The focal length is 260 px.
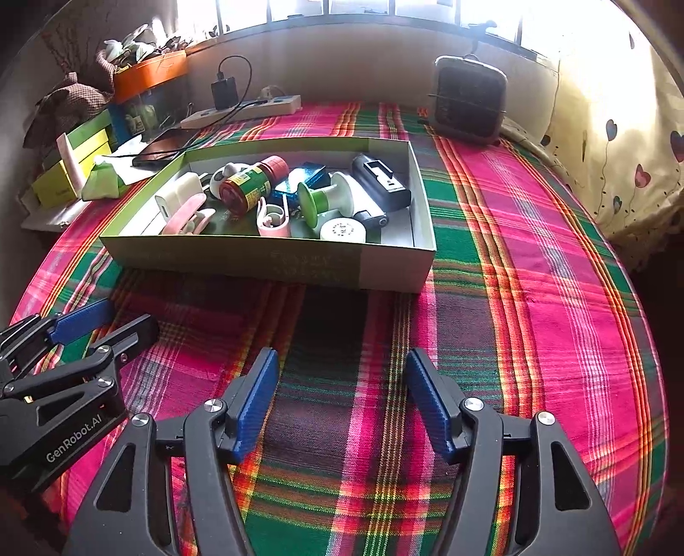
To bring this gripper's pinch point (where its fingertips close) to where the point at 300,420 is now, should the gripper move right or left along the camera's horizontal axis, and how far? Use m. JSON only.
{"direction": "left", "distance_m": 0.019}

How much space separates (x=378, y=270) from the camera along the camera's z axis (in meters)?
0.138

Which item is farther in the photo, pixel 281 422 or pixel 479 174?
pixel 479 174

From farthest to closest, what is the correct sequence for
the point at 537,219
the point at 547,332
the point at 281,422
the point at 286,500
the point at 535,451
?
the point at 537,219 → the point at 547,332 → the point at 281,422 → the point at 286,500 → the point at 535,451

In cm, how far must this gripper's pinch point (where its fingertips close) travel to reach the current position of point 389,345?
2.5

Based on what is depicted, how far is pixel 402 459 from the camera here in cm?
9.4

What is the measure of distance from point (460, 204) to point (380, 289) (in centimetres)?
12.5

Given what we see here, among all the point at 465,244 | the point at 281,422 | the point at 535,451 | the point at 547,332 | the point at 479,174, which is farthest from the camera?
the point at 479,174

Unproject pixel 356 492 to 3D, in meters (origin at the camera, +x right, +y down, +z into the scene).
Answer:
(0.007, 0.085, 0.085)

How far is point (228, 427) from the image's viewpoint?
6.5cm

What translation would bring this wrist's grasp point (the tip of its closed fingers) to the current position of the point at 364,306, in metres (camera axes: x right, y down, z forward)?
(0.012, -0.026, 0.015)

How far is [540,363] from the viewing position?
0.115 m

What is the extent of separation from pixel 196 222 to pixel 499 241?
0.768 feet

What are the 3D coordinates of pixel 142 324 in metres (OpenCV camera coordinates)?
(-0.107, 0.020, 0.112)

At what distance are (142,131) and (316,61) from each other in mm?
451

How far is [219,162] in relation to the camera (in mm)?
236

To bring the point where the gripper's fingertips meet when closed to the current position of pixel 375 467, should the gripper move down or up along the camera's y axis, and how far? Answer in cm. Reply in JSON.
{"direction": "down", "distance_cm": 4.0}

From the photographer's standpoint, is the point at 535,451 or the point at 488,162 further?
the point at 488,162

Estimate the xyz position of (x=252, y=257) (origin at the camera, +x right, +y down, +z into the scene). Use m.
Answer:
(-0.048, -0.016, 0.139)

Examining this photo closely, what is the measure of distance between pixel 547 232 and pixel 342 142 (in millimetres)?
212

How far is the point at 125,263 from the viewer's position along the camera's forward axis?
0.158 m

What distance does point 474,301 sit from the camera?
14.3 cm

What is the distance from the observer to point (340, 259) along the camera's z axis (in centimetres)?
13.4

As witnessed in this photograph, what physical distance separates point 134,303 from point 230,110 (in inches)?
17.23

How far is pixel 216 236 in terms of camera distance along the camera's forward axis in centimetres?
12.8

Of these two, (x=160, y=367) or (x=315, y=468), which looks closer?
(x=315, y=468)

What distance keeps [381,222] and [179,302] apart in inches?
5.81
